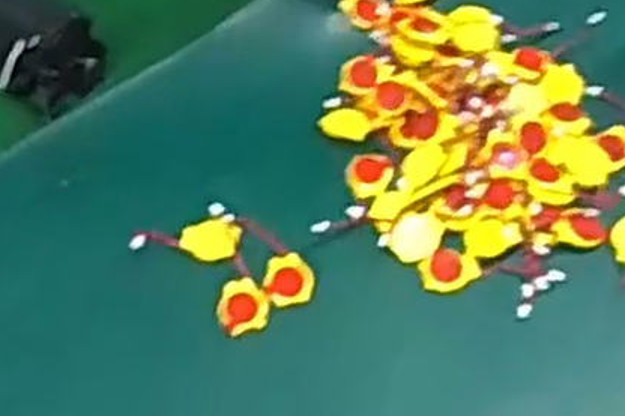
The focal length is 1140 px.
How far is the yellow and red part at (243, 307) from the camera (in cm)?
49.7
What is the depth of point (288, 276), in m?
0.499
